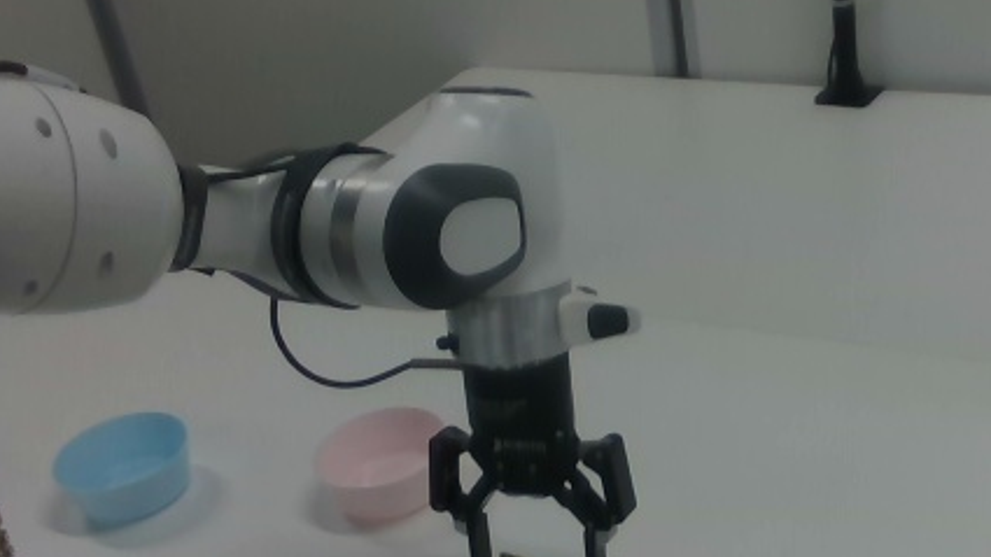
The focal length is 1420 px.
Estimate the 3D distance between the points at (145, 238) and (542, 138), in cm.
31.1
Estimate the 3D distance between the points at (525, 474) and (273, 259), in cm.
23.1
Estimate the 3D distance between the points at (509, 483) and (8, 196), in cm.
45.5
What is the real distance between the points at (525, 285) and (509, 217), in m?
0.061
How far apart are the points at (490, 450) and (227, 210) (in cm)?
25.2
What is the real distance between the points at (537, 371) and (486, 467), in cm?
9.3
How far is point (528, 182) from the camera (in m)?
0.907
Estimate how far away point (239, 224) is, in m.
0.868
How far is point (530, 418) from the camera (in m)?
0.955
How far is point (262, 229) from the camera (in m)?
0.878
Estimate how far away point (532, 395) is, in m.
0.951
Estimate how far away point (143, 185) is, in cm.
66.5
